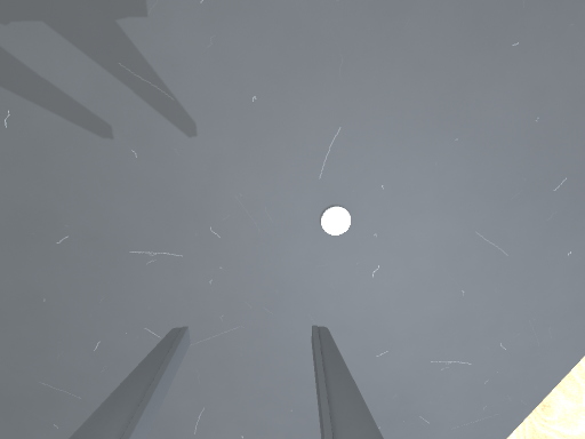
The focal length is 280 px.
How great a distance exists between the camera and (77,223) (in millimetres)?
190

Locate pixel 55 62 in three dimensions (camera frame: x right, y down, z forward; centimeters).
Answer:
(-13.3, -8.8, 16.0)

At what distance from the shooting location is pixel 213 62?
6.42 inches

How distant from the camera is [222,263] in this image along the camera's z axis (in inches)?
8.01

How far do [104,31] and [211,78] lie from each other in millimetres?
61

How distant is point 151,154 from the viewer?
17.8 cm

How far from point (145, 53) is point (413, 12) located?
0.499 feet

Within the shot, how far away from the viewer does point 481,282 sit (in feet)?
0.714

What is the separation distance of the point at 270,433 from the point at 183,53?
30.9 cm

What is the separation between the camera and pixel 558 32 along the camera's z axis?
0.544 feet

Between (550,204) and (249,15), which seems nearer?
(249,15)

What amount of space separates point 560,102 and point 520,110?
25 millimetres

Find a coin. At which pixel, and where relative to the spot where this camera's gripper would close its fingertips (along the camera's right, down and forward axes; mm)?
(336,221), offset (43, -35, 106)

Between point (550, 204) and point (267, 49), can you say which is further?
point (550, 204)

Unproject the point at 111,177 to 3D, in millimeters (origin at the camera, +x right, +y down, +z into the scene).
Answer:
(-115, -27, 181)

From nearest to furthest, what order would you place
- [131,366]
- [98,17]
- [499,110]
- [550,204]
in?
[98,17], [499,110], [550,204], [131,366]

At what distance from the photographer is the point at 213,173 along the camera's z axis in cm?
18.3

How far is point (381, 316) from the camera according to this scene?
0.733 ft
